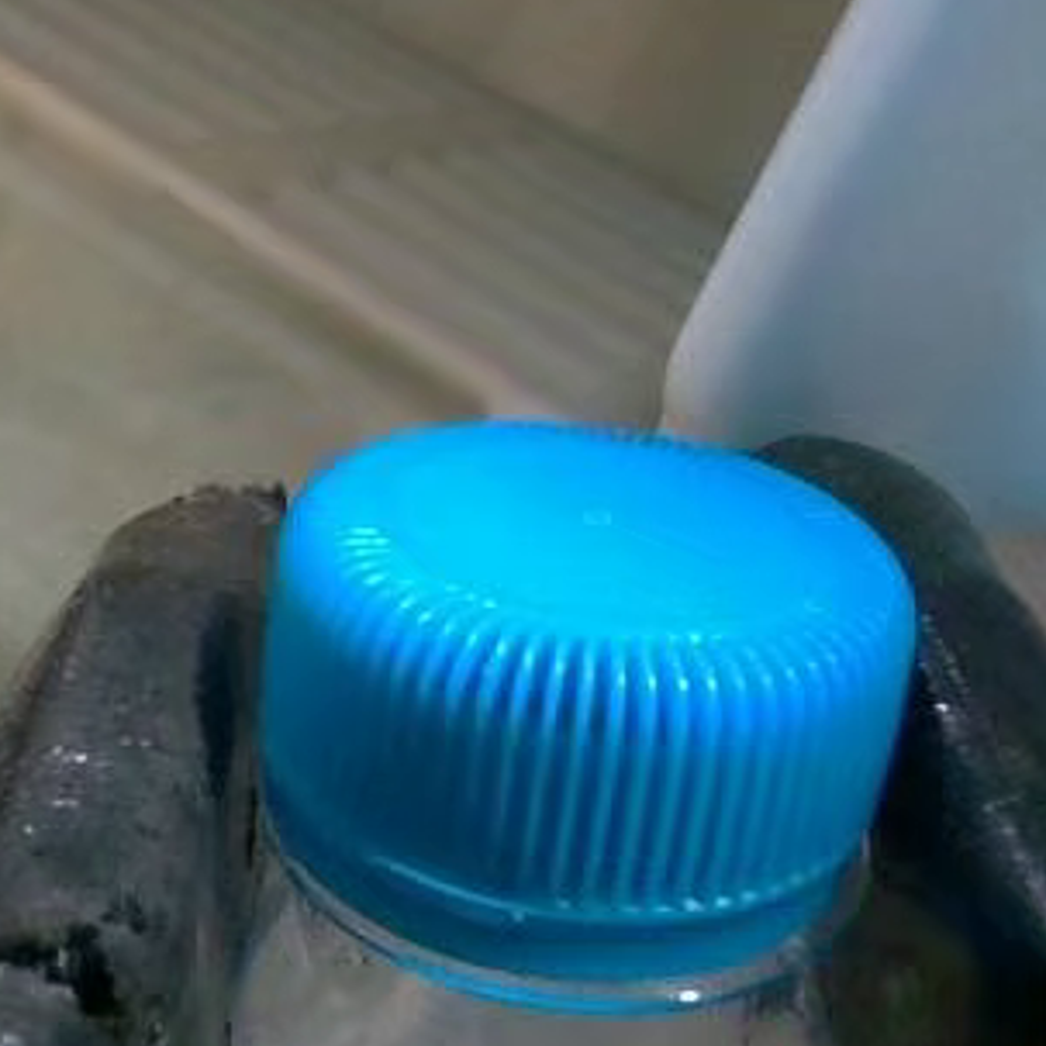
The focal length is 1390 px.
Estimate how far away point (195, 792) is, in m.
0.062
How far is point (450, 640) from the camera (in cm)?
6.1
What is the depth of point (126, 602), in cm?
7.3
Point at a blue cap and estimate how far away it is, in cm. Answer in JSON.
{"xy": [592, 667], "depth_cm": 5.8}
